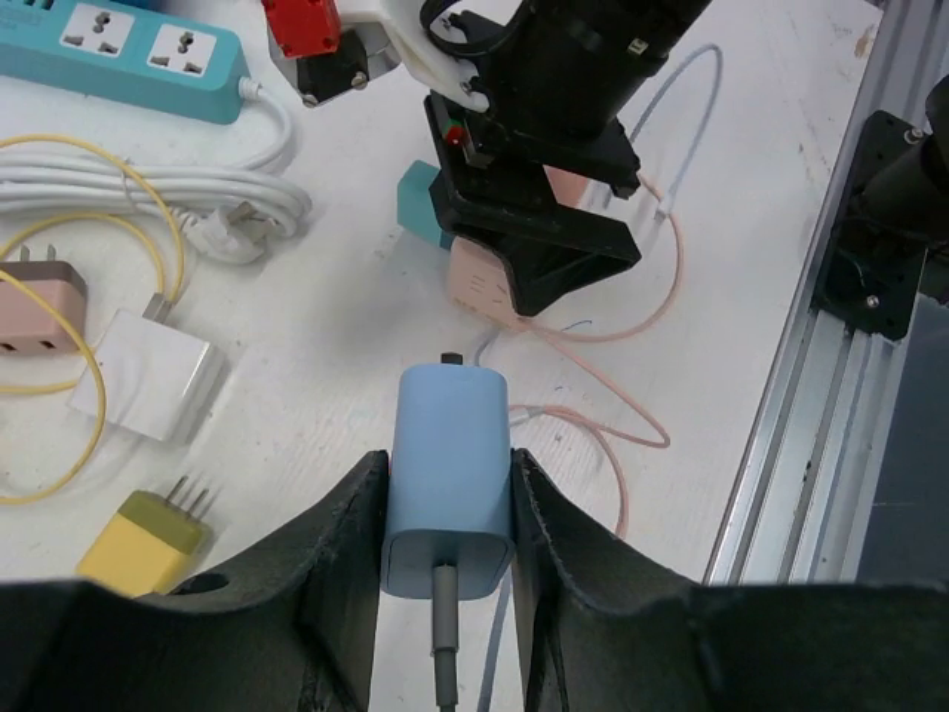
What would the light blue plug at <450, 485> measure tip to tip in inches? 1.7
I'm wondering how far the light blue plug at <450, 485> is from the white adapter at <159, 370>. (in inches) 9.3
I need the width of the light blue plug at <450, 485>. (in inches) 1.0
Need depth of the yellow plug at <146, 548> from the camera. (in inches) 10.7
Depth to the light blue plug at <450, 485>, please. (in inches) 4.7
